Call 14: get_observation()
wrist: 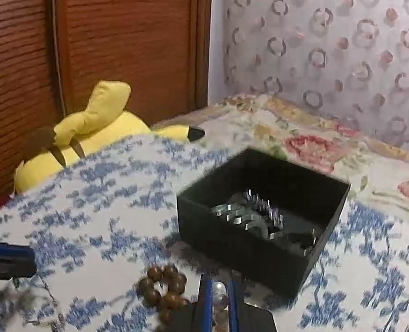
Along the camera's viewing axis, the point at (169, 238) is 28.6 centimetres out.
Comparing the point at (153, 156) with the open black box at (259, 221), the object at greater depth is the point at (153, 156).
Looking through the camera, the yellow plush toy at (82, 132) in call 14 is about 68.7 centimetres away.
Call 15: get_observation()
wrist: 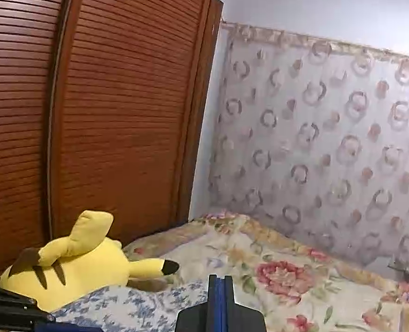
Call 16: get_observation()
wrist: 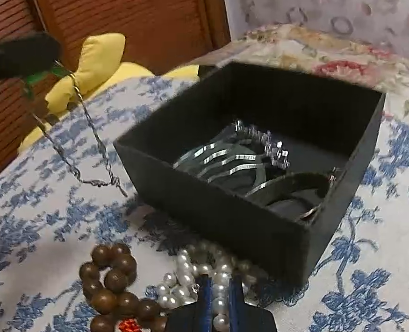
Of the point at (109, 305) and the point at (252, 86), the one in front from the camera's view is the point at (109, 305).
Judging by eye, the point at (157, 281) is 15.7 centimetres from the camera.
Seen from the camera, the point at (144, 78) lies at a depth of 41.1 centimetres.
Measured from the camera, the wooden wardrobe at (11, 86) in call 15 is 71.0 centimetres away.
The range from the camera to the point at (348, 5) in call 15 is 177.6 centimetres.
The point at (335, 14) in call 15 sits 183.9 centimetres from the camera.
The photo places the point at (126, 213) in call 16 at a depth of 20.5 centimetres.
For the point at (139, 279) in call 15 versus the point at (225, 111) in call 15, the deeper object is the point at (225, 111) in call 15.
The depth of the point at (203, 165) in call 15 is 248.9 centimetres.
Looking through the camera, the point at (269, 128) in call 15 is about 218.5 centimetres away.
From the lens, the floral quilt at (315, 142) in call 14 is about 119.0 centimetres away.
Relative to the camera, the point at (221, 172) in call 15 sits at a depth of 243.8 centimetres.
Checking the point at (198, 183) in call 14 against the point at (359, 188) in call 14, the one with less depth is the point at (198, 183) in call 14.
